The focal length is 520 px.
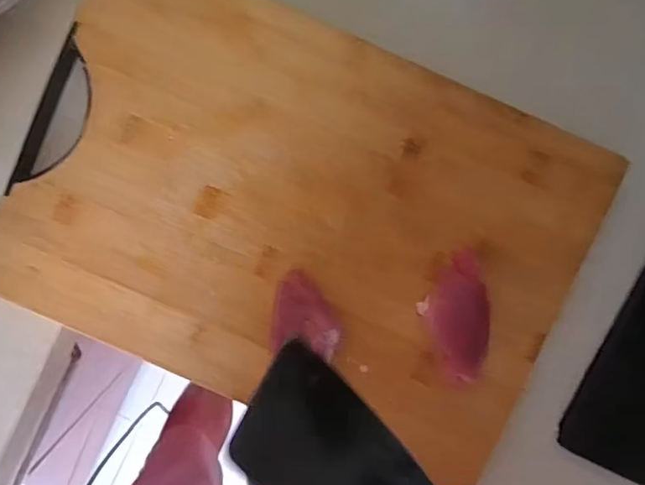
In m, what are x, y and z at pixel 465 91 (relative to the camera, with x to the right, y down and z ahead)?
(0.095, -0.101, 0.348)

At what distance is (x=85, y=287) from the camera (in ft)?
1.151

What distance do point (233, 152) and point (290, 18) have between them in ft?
0.311

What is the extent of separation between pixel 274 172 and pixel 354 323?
0.386 ft

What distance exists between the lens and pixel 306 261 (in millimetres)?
359

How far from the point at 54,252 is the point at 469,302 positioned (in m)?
0.280

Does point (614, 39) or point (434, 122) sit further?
point (614, 39)

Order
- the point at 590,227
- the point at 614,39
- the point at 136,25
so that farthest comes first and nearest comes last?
the point at 614,39
the point at 590,227
the point at 136,25

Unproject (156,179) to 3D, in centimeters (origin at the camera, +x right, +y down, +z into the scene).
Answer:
(-11.3, -4.3, 34.9)

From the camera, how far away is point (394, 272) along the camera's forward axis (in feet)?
1.190

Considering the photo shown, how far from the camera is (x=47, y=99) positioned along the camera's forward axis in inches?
13.61

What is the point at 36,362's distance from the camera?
0.375m

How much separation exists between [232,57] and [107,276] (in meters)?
0.170

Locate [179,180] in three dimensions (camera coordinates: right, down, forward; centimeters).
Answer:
(-9.8, -4.2, 35.0)

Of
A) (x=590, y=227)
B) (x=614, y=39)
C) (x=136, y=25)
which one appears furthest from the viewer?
(x=614, y=39)

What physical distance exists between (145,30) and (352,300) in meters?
0.227

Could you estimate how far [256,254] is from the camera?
35.7cm

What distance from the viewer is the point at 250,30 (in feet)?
1.083

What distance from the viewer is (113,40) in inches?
13.02

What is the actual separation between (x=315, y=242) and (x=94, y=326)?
162 millimetres

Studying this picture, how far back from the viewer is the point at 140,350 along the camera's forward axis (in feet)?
1.165

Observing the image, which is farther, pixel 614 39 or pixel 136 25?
pixel 614 39

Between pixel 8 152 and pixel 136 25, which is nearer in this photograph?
pixel 136 25
